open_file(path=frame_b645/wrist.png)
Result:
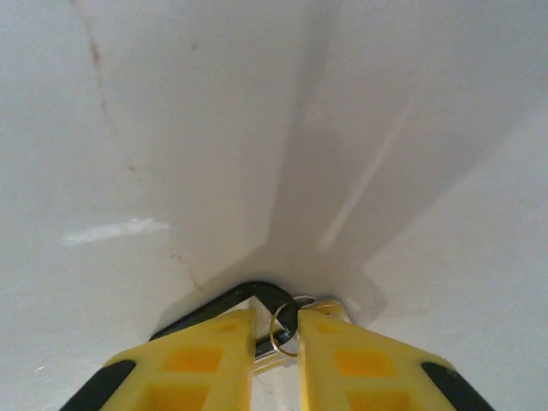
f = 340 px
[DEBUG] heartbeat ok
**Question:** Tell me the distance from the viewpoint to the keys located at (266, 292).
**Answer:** 8.7 cm.

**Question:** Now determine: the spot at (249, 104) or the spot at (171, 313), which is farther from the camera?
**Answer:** The spot at (171, 313).

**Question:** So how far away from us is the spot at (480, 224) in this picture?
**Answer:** 8.3 cm.

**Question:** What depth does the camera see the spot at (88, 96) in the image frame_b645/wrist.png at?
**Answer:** 6.6 cm.

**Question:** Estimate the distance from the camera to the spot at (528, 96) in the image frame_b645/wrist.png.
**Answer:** 7.0 cm.

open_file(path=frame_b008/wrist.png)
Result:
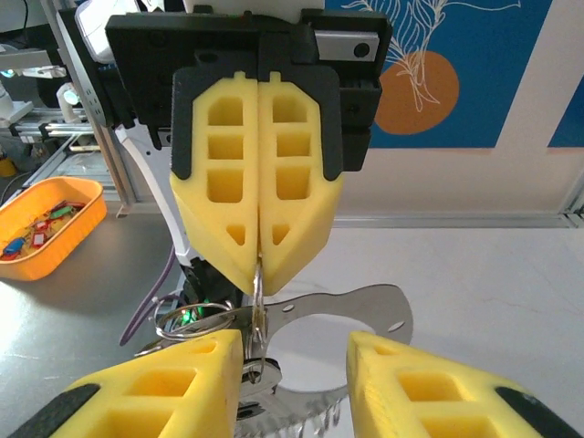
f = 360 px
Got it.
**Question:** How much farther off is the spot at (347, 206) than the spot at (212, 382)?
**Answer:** 77.7 cm.

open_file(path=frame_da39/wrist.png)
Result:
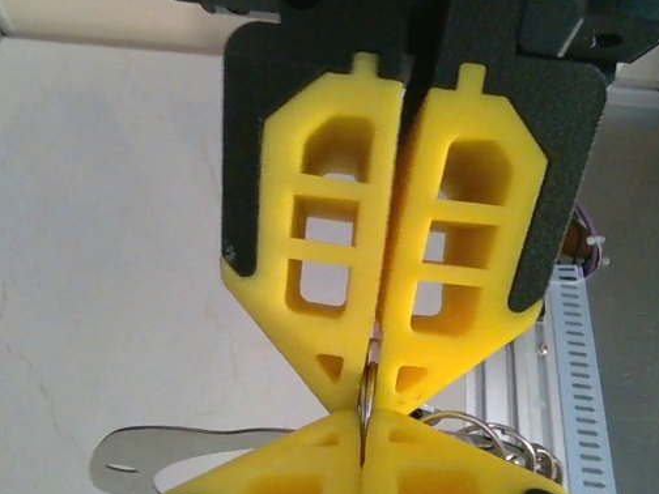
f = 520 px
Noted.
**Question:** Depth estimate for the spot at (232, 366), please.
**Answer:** 49.9 cm.

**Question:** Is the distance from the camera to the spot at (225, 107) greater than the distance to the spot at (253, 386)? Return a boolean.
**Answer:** False

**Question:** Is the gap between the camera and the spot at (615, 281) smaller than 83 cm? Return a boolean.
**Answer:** True

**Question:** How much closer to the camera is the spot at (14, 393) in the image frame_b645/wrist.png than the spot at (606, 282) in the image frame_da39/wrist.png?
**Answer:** 43.7 cm.

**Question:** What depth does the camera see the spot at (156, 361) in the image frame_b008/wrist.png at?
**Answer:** 7.3 cm.

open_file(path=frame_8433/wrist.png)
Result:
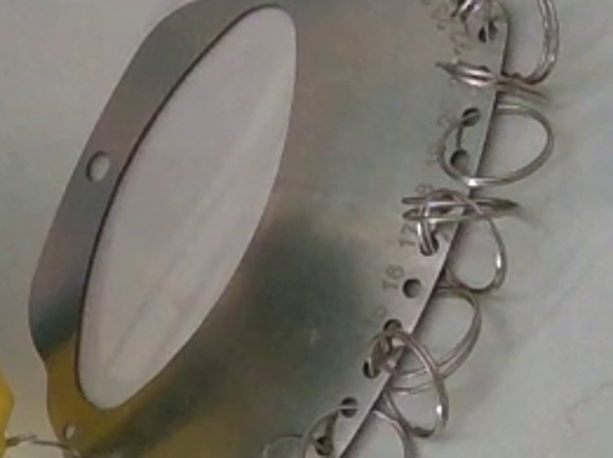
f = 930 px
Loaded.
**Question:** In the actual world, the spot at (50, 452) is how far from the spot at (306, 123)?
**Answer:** 11.1 cm.

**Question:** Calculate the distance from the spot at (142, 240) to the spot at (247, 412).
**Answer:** 6.0 cm.

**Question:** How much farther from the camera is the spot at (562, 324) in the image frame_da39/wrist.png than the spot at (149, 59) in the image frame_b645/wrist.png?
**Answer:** 44.9 cm.

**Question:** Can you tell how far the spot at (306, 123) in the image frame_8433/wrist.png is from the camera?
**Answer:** 22.7 cm.

